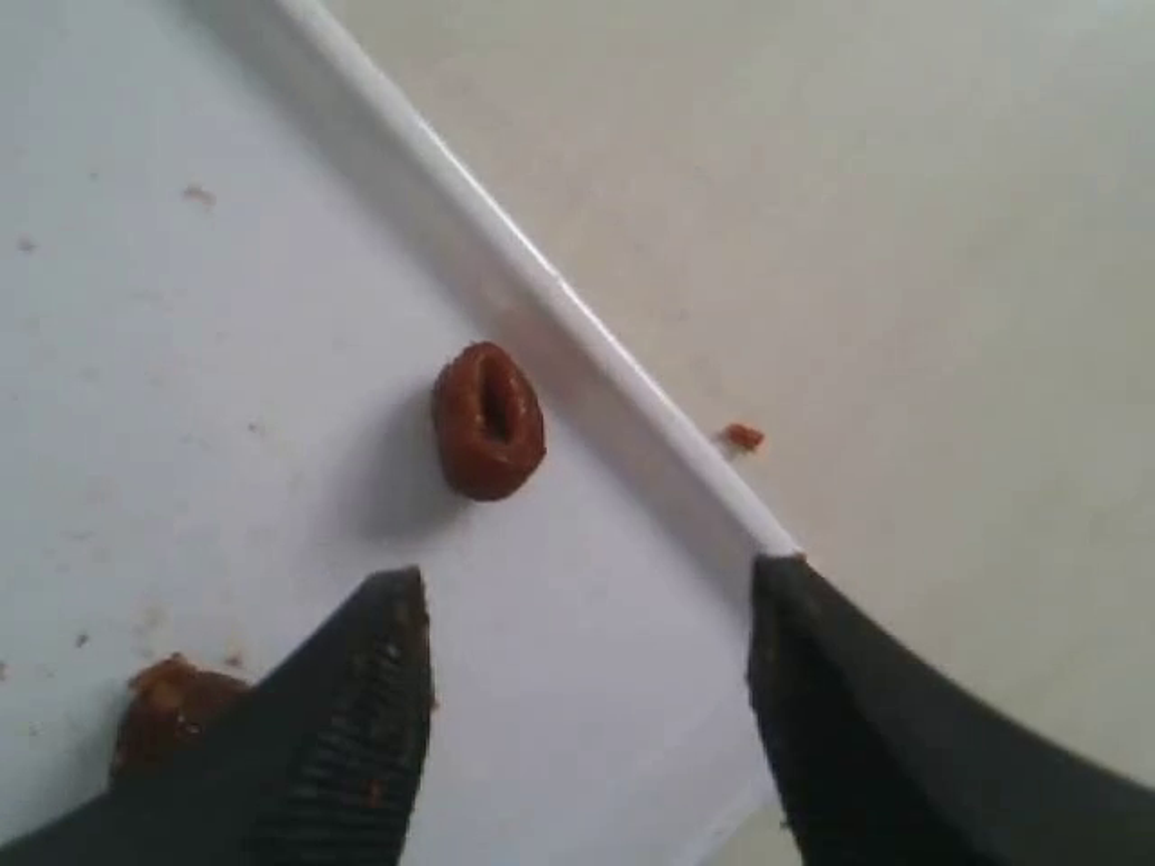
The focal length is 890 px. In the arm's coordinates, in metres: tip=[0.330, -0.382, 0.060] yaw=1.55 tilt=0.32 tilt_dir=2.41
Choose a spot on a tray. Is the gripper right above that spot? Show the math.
Tray: at (249, 260)
Where the gripper would land: (509, 500)
Error right in the image ≈ -0.051 m
Error up in the image ≈ 0.051 m
Image right, in the arm's axes = (cos(yaw), sin(yaw)) = (cos(1.55), sin(1.55)) = (0.021, 1.000)
Image up, in the arm's axes = (-sin(yaw), cos(yaw)) = (-1.000, 0.021)
Move = error right × image right + error up × image up = -0.051 × (0.021, 1.000) + 0.051 × (-1.000, 0.021) = (-0.052, -0.050) m
Target = tip + move = (0.330, -0.382) + (-0.052, -0.050) = (0.278, -0.432) m
Length of the move = √((-0.052)² + (-0.050)²) = 0.072 m
Lined up (within 0.02 m)? 0.072 ≥ 0.02, so no
